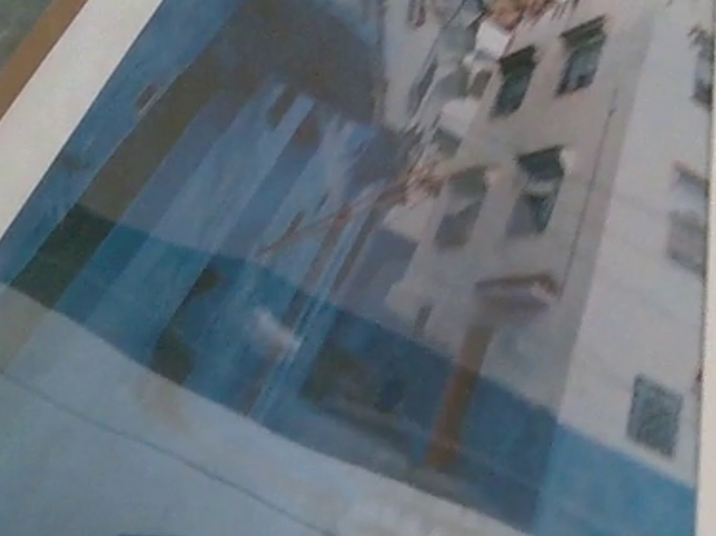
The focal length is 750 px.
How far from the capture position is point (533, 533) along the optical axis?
0.631 feet

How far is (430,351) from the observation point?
0.672ft

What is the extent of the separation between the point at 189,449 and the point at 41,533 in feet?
0.123

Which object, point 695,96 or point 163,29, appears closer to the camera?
point 163,29

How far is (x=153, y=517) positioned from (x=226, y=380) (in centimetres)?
3.7

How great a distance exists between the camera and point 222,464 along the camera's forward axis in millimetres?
178

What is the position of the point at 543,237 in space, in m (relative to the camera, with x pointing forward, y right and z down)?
(0.230, 0.056, -0.009)

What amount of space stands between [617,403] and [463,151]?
0.290ft

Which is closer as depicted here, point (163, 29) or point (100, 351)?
point (100, 351)

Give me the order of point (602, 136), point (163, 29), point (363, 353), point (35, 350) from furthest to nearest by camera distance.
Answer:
point (602, 136)
point (163, 29)
point (363, 353)
point (35, 350)

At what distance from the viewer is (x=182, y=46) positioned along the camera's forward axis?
22.2cm

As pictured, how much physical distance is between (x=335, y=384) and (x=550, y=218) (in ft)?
0.291

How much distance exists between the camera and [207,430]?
0.180 m

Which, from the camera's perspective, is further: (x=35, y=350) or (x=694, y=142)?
(x=694, y=142)

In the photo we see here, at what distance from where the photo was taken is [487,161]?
235 millimetres

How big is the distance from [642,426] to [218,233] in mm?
132

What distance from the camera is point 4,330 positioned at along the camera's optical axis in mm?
178

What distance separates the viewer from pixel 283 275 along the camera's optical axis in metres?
0.202

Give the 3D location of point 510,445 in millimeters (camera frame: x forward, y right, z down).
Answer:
(200, 42, 48)

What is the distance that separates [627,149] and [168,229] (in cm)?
15.2

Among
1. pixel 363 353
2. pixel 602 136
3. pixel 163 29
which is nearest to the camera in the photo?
pixel 363 353

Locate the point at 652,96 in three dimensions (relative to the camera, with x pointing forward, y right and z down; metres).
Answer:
(0.266, 0.102, -0.059)

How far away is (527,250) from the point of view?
22.7 centimetres
